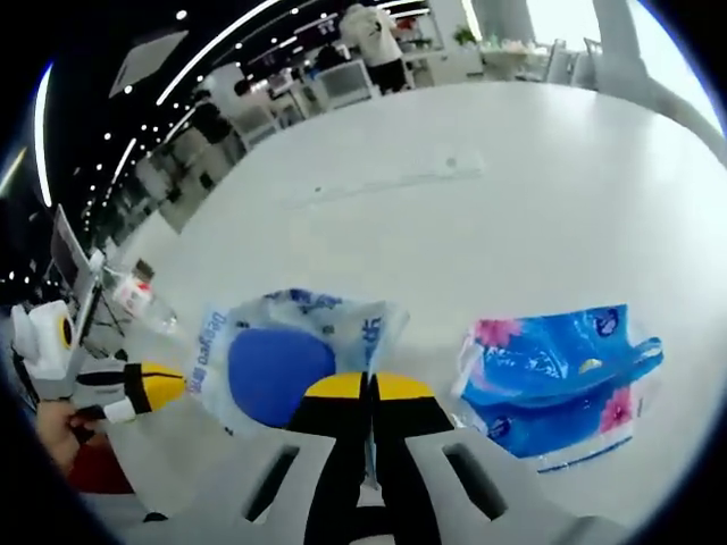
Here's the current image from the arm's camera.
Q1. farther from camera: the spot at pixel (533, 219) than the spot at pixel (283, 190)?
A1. no

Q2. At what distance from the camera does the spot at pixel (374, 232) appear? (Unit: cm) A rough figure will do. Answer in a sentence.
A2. I'd estimate 25 cm.

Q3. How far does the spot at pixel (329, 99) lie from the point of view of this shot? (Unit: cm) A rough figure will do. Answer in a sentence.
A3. It's 179 cm away.

